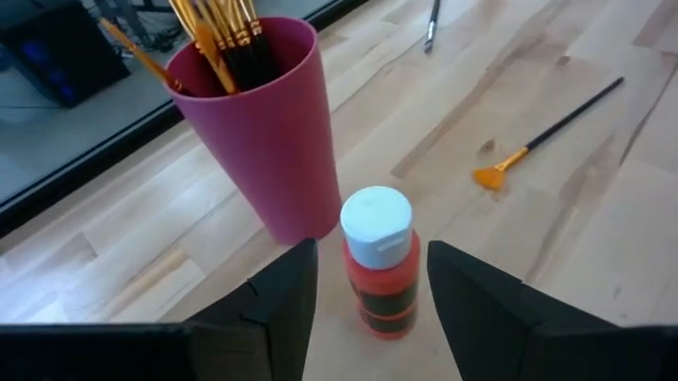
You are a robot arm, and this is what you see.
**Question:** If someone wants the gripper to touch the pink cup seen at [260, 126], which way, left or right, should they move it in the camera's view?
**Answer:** Left.

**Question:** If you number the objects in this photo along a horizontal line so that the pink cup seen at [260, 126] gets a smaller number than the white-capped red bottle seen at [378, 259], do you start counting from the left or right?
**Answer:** Left.

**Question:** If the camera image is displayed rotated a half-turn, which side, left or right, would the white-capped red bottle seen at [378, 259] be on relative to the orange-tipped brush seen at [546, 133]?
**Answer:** Right.

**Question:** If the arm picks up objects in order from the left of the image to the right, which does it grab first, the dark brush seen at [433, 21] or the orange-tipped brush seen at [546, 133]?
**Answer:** The dark brush.

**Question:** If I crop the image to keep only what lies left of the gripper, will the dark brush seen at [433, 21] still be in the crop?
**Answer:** No.

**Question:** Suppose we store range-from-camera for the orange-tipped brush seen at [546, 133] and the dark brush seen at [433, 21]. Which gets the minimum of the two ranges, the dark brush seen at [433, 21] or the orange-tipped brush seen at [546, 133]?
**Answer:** The orange-tipped brush.

